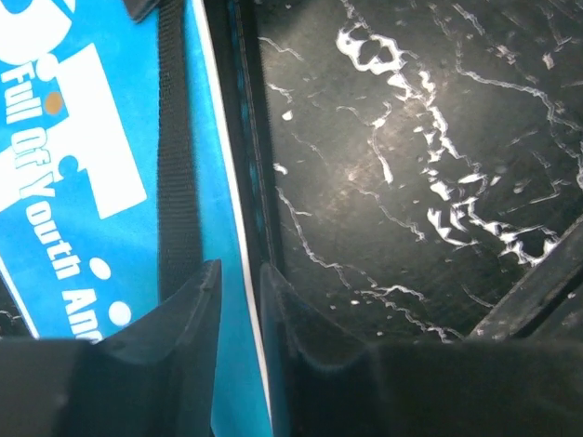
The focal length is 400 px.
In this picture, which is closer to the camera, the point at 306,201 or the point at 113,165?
the point at 113,165

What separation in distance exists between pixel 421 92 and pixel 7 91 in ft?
0.820

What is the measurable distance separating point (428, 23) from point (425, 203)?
0.361 feet

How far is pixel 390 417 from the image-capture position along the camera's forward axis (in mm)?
31

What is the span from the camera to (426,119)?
0.872ft

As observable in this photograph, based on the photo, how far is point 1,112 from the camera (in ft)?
0.719

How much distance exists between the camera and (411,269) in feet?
0.931

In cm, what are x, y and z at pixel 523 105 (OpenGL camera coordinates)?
(14.5, 7.1, -27.1)

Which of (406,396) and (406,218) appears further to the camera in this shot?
(406,218)

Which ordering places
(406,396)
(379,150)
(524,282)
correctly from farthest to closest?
(524,282) → (379,150) → (406,396)

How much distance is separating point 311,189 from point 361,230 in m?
0.043

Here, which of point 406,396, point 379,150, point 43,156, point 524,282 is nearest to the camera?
point 406,396

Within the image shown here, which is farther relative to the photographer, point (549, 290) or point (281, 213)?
point (549, 290)

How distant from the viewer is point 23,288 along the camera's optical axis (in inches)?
9.46

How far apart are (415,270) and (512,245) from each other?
0.067 metres

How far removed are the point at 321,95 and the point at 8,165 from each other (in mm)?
196

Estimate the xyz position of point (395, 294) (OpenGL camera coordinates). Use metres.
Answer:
(0.070, -0.052, -0.286)

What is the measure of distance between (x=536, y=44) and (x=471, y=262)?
0.464 feet

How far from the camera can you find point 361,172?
26.7 cm

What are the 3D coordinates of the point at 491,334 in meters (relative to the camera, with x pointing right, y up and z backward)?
(0.141, -0.082, -0.302)

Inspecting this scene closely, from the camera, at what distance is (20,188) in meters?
0.228

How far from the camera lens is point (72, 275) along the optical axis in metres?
0.241

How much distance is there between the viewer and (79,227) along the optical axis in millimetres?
236
